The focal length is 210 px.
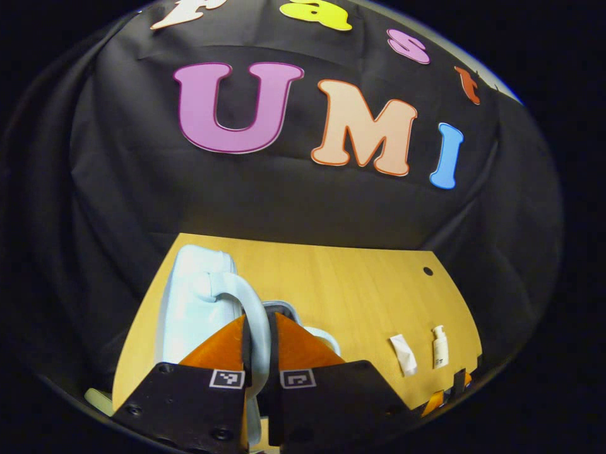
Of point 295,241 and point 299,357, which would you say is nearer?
point 299,357

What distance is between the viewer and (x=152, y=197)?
52.2 centimetres

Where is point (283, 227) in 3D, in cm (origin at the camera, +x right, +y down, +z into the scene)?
(-6.4, 0.4, 67.3)

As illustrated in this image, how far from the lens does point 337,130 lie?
485mm

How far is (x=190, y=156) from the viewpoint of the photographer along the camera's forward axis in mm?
473

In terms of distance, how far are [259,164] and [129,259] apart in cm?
72.6

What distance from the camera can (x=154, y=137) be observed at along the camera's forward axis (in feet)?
1.333

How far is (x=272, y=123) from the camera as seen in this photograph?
446 mm

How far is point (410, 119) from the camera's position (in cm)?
47.9

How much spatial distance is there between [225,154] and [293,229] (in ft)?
1.158

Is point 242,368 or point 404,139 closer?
point 242,368

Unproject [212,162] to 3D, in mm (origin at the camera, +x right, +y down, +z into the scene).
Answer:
(-246, -210, 498)

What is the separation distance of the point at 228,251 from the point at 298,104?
547 millimetres

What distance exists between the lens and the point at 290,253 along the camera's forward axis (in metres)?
0.679

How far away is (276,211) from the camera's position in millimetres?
628

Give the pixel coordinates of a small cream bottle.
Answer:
(440, 347)

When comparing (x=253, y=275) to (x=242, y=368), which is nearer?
(x=242, y=368)

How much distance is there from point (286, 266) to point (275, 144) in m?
0.410
